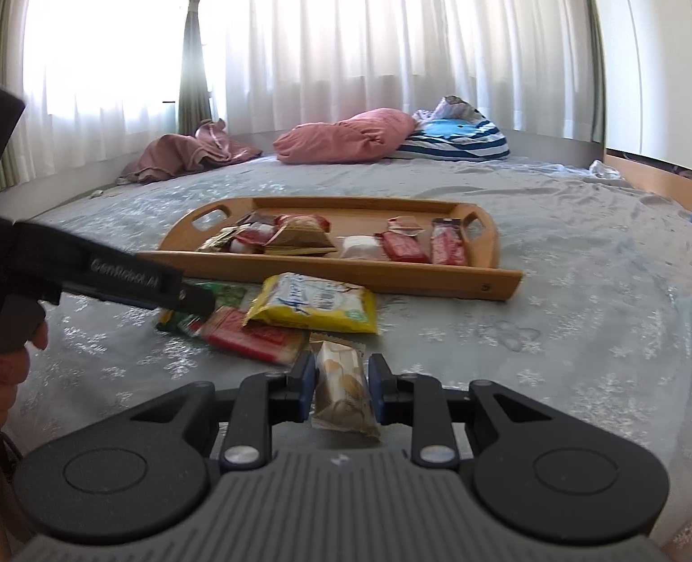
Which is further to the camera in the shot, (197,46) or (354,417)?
(197,46)

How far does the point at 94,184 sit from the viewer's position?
1214 mm

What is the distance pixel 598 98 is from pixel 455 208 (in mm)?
1653

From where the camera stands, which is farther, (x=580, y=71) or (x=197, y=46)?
(x=197, y=46)

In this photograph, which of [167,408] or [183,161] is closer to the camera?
[167,408]

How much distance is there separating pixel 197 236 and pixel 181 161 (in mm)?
1134

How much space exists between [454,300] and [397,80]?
5.494ft

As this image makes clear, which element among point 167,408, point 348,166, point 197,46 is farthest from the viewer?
point 197,46

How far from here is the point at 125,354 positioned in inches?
7.63

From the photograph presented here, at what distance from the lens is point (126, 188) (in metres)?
1.145

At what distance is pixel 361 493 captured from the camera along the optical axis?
47 millimetres

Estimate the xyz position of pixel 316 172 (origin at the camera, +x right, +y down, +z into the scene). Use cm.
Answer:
(-9.1, -33.0, 98.5)

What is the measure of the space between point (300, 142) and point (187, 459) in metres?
1.279

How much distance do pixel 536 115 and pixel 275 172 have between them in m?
1.382

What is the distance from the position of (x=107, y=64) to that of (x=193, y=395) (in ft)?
5.964

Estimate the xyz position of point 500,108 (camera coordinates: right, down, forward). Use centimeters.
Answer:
(80.6, -89.2, 144.0)

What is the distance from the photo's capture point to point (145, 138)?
1423mm

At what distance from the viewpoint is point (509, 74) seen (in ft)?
4.419

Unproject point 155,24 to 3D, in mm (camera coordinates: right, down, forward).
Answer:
(-1063, -1444, 1227)

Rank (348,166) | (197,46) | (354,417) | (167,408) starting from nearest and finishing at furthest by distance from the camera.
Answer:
(167,408) < (354,417) < (348,166) < (197,46)

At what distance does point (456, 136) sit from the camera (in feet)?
4.110

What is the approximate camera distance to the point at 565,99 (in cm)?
130.2

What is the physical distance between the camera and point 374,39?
143.3 centimetres
